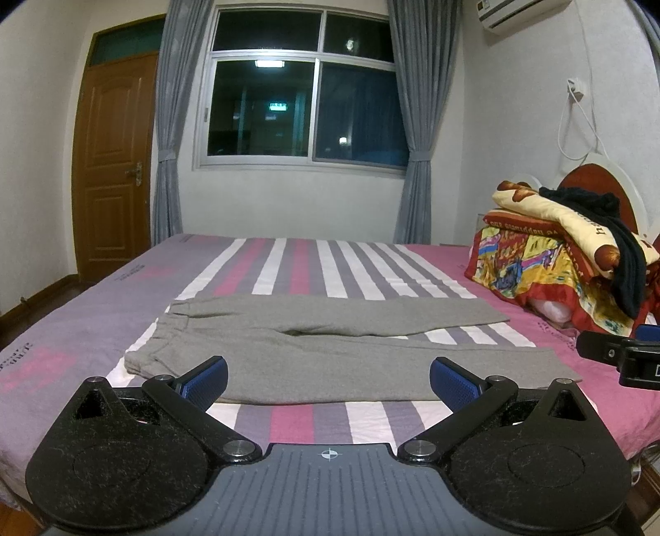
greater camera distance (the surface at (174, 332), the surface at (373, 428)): the surface at (174, 332)
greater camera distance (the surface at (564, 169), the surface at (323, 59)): the surface at (323, 59)
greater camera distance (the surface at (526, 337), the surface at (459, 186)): the surface at (459, 186)
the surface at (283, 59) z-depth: 1871 mm
